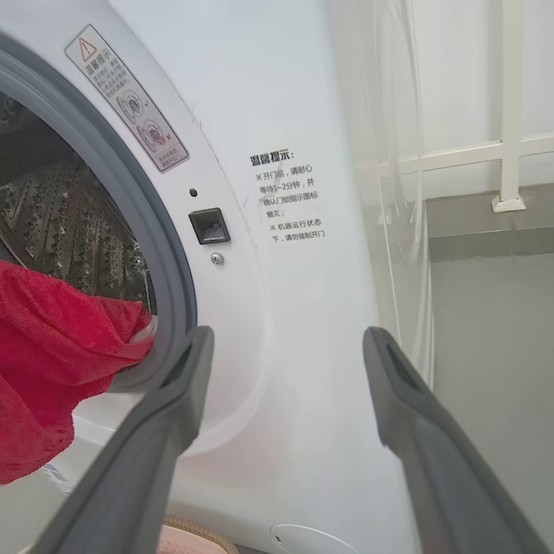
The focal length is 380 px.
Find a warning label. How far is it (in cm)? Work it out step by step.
Location: (128, 101)
Edge pixels: (77, 36), (178, 163)
Size in pixels = sqrt((178 - 77)**2 + (163 - 36)**2) = 162 px
True size ~ 8.4 cm
Depth = focal length * true size / size in pixels = 380 * 8.4 / 162 = 19.7 cm
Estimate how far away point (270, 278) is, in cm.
21.6
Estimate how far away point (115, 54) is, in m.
0.194
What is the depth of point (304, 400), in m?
0.262
